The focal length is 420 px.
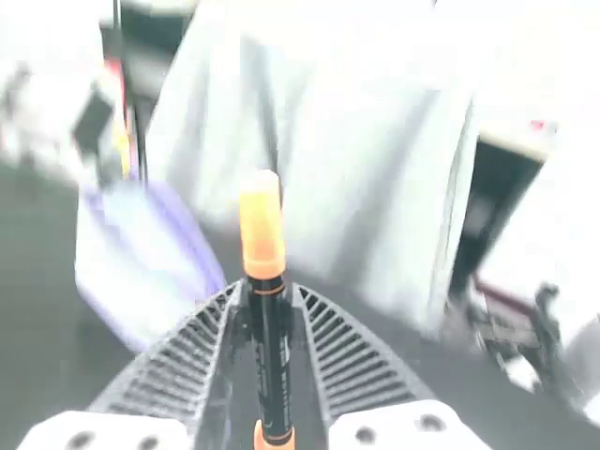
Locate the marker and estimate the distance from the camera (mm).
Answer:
[263, 272], 118 mm

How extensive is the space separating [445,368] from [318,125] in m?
0.337

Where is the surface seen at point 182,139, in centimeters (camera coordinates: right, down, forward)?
(-15.9, -11.2, 60.4)

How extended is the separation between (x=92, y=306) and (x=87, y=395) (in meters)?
0.096

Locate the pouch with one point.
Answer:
(142, 254)

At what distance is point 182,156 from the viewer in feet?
2.006

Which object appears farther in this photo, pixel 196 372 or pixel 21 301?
pixel 21 301

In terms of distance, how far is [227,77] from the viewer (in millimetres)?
586

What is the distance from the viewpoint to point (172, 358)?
0.093 meters

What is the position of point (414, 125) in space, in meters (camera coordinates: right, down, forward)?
(0.158, -0.123, 0.562)

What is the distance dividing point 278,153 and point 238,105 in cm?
8.7

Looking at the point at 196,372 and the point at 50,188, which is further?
the point at 50,188

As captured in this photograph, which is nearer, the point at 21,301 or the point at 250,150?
the point at 21,301

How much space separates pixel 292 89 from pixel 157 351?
0.526 m

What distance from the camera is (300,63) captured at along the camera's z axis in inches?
22.38

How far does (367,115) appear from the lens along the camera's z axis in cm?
56.7

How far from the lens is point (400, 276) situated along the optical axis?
57.2 centimetres

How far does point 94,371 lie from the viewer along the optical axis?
14.56 inches

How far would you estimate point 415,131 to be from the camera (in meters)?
0.563
